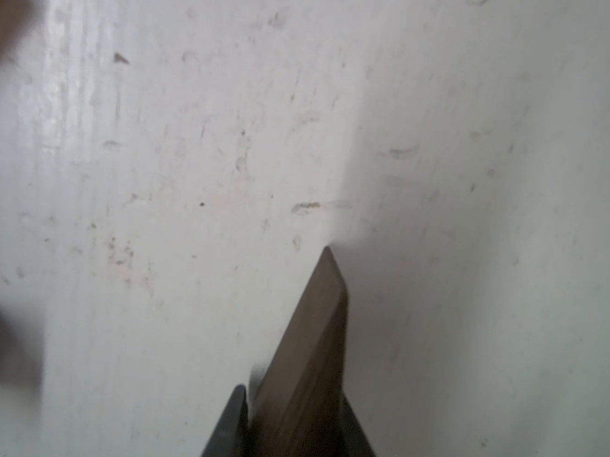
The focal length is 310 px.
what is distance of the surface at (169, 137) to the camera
about 78 mm
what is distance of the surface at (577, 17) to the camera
about 93 mm
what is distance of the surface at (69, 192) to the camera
about 77 mm
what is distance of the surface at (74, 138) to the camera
about 74 mm
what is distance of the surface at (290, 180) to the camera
about 88 mm
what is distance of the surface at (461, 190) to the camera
about 100 mm
